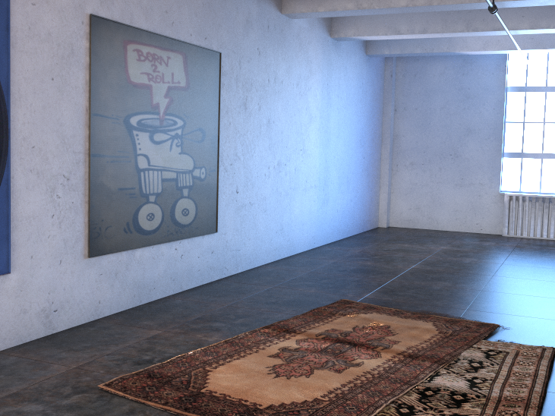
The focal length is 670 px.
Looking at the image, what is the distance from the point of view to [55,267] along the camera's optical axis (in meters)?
5.62

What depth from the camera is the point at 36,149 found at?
211 inches

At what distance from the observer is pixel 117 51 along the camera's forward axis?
6.15m

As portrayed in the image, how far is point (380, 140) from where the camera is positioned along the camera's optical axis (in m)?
14.2

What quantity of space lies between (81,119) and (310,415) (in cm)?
328

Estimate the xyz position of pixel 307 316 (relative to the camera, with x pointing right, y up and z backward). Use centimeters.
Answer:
(28, -102, -632)

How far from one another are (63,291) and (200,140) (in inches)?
99.5

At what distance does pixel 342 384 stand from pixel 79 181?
9.47ft

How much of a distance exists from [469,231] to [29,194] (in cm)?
1043

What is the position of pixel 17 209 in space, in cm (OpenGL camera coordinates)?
(-200, -1, -521)

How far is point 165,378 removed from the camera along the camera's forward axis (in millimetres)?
4551

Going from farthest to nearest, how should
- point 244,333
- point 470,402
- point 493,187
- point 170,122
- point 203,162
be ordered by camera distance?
point 493,187 → point 203,162 → point 170,122 → point 244,333 → point 470,402

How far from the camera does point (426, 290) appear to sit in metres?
7.81

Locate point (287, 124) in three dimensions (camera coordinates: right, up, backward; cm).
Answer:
(14, 122, -973)

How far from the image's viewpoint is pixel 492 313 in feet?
22.1

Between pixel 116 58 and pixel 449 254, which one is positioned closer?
pixel 116 58

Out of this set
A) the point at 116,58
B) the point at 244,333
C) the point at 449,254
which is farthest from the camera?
the point at 449,254

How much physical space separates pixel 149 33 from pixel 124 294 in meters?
2.55

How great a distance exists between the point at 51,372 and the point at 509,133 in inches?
439

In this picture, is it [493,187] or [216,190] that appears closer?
[216,190]

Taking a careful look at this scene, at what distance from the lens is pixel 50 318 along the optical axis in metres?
5.61

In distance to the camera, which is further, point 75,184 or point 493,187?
point 493,187

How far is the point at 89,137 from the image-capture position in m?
5.90
